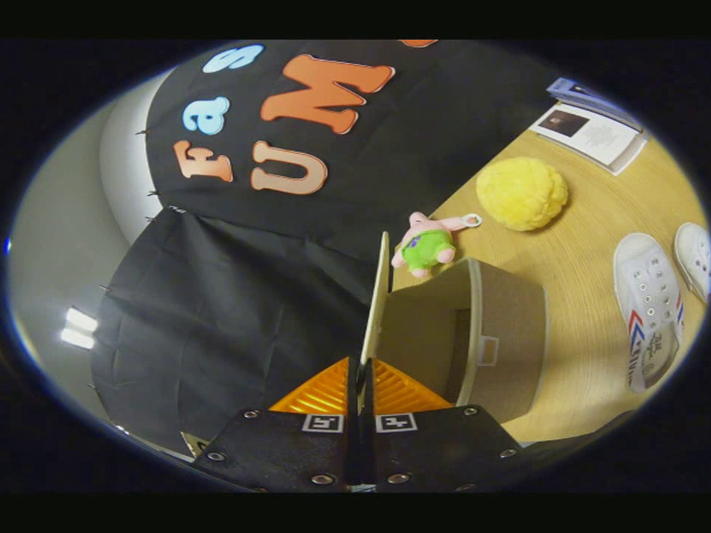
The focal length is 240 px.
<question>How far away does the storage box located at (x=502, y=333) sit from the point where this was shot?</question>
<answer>20.0cm</answer>
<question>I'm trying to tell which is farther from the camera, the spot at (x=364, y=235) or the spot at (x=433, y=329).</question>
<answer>The spot at (x=364, y=235)</answer>
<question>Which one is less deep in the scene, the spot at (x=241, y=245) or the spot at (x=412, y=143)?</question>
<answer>The spot at (x=412, y=143)</answer>
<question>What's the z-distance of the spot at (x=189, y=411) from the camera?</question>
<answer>60.6cm</answer>
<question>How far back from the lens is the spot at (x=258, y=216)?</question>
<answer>104.9cm</answer>
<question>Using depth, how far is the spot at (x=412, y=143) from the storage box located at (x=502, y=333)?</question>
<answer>66.3cm</answer>
